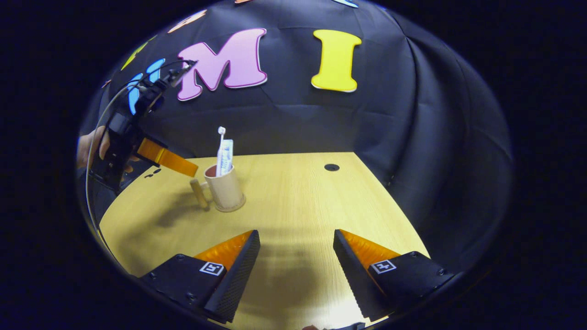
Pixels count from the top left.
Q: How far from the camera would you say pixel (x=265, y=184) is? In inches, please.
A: 17.4 in
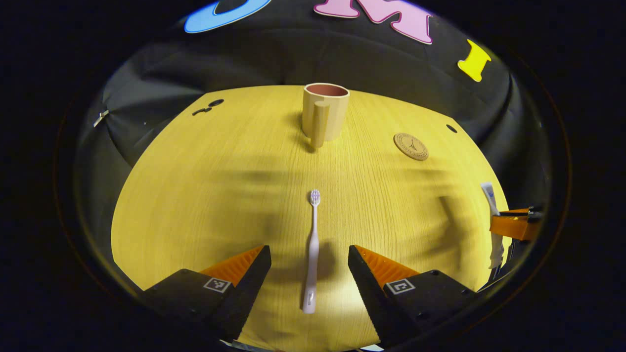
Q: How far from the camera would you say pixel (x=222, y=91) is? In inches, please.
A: 17.9 in
